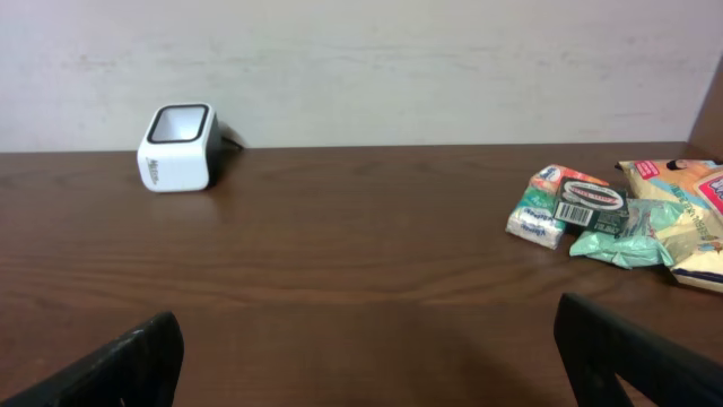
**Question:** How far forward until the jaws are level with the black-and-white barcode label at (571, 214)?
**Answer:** Approx. 10.3 inches.

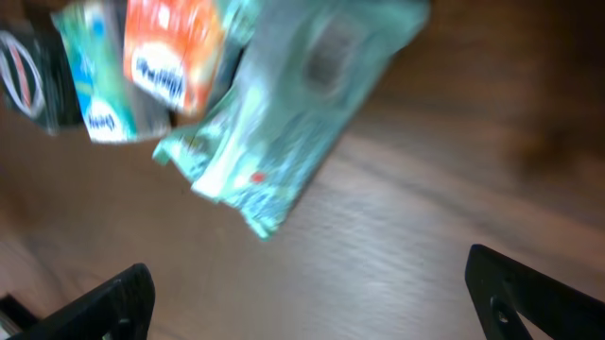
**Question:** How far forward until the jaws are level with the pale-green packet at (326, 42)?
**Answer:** Approx. 1.6 inches.

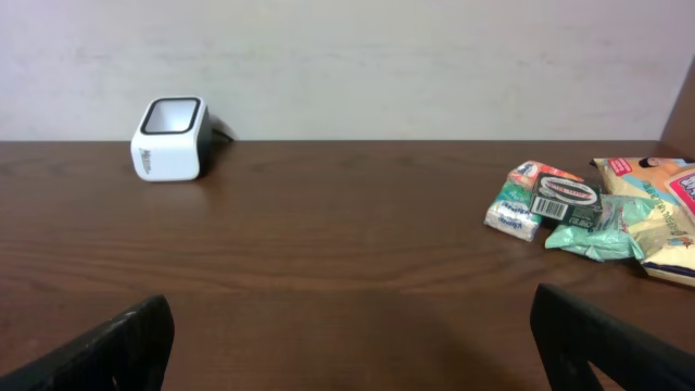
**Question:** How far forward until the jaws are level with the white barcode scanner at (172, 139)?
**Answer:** Approx. 14.9 inches.

